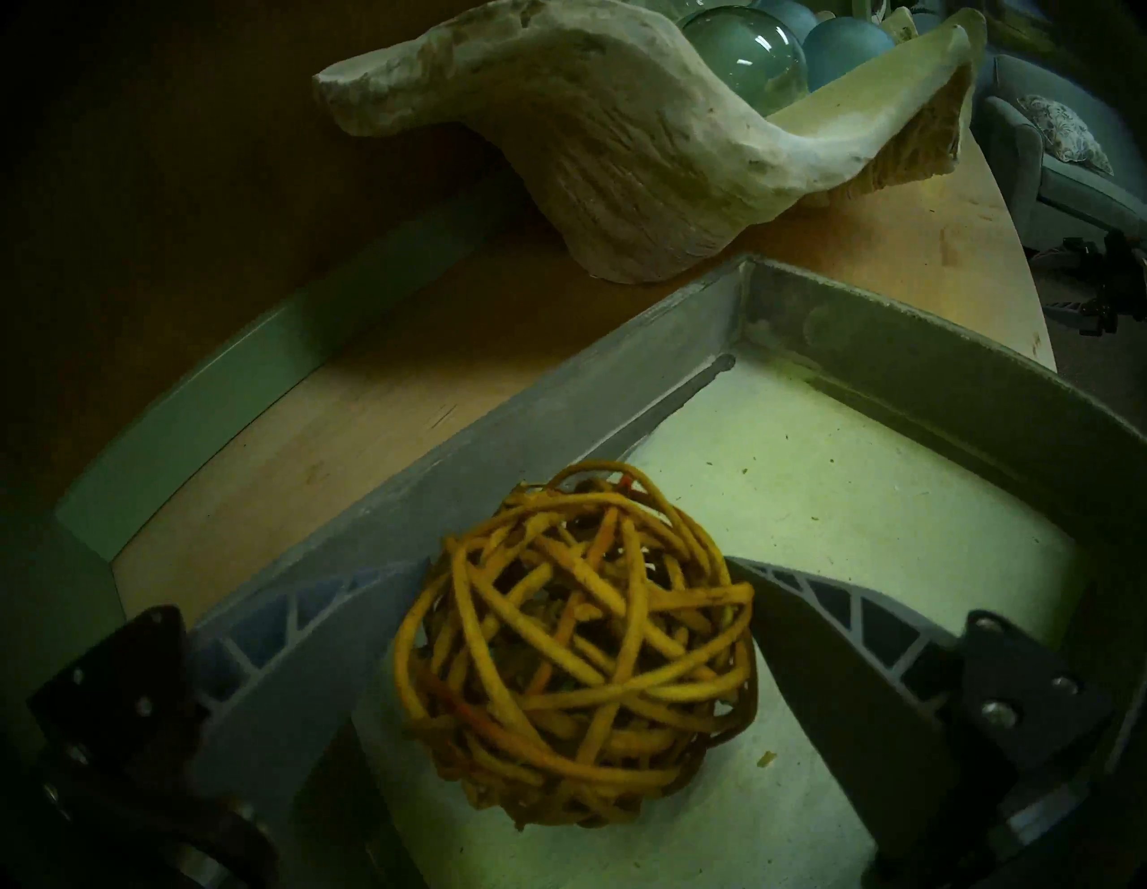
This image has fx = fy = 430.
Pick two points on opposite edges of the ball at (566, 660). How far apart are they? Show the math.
True size ~ 7.4 cm
Edge pixels: (437, 771), (711, 539)
Apparent size = sqrt((711 - 437)**2 + (771 - 539)**2) = 359 px
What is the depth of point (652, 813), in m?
0.105
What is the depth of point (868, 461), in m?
0.164
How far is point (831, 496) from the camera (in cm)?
15.8
